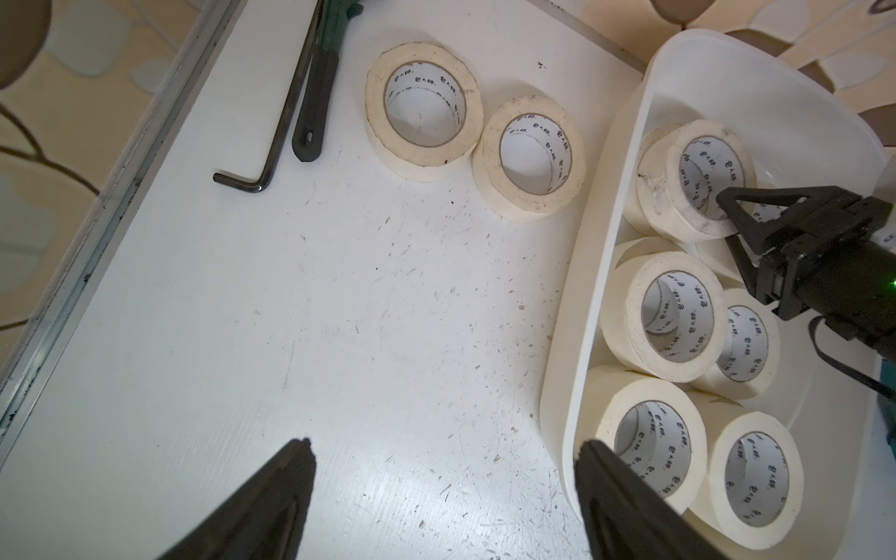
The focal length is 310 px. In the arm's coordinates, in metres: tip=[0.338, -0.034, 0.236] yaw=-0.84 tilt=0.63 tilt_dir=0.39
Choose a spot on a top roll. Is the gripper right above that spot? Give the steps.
Top roll: pixel (694, 179)
Going straight down, the gripper lands at: (394, 360)
Error right in the image: about 0.331 m
Error up in the image: about 0.184 m
Image right, in the arm's axes = (cos(yaw), sin(yaw)) = (cos(-0.84), sin(-0.84)) = (0.667, -0.745)
Image up, in the arm's axes = (-sin(yaw), cos(yaw)) = (0.745, 0.667)
Move = error right * image right + error up * image up = 0.331 * (0.667, -0.745) + 0.184 * (0.745, 0.667) = (0.358, -0.124) m
Target = tip + move = (0.338, -0.034) + (0.358, -0.124) = (0.696, -0.158) m
Length of the move = sqrt(0.358^2 + (-0.124)^2) = 0.379 m
Lined up (within 0.02 m)? 0.379 >= 0.02, so no
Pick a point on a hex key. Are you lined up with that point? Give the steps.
Hex key: pixel (280, 140)
Going straight down, the gripper lands at: (394, 360)
Error right in the image: about -0.112 m
Error up in the image: about 0.199 m
Image right, in the arm's axes = (cos(yaw), sin(yaw)) = (cos(-0.84), sin(-0.84)) = (0.667, -0.745)
Image up, in the arm's axes = (-sin(yaw), cos(yaw)) = (0.745, 0.667)
Move = error right * image right + error up * image up = -0.112 * (0.667, -0.745) + 0.199 * (0.745, 0.667) = (0.074, 0.216) m
Target = tip + move = (0.338, -0.034) + (0.074, 0.216) = (0.412, 0.182) m
Length of the move = sqrt(0.074^2 + 0.216^2) = 0.228 m
Lined up (within 0.02 m)? 0.228 >= 0.02, so no
